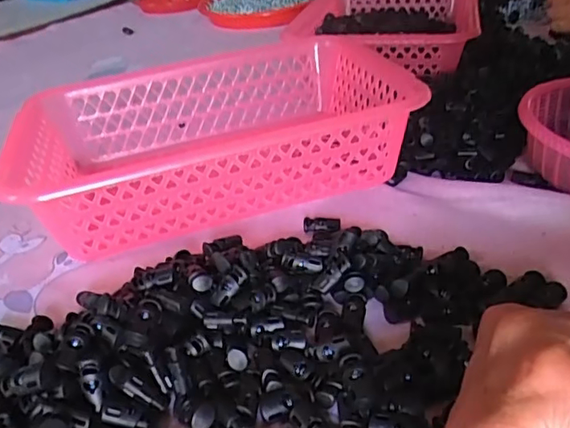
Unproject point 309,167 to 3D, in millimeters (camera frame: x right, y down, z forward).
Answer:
(18, -33, 385)

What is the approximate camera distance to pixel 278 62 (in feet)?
1.688

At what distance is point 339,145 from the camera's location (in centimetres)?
37.8

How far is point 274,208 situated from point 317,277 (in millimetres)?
85

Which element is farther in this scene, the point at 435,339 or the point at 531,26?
the point at 531,26

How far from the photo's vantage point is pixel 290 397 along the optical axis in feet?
0.884

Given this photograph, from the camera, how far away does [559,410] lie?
0.159 m

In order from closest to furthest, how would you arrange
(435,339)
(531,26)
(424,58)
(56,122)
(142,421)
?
(142,421) < (435,339) < (56,122) < (424,58) < (531,26)

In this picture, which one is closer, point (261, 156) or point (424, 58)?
point (261, 156)

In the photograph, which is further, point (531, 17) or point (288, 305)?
point (531, 17)

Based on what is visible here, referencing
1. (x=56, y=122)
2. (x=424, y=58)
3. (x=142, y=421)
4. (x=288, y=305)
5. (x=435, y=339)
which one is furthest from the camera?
(x=424, y=58)

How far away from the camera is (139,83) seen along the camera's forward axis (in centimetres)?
50.0

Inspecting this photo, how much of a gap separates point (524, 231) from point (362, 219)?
0.112m

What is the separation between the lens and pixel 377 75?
0.440m

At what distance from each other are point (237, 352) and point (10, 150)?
0.225 m

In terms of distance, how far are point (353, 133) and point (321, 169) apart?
3.5cm

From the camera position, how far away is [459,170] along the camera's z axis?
0.436 m

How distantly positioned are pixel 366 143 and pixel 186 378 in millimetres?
205

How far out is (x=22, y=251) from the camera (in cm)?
40.3

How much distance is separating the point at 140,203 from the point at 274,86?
22.1 centimetres

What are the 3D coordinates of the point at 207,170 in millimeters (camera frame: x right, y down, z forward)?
(-52, -29, 361)

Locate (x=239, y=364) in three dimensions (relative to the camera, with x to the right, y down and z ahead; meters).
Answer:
(-0.024, 0.079, 0.280)

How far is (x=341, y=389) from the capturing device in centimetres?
26.7
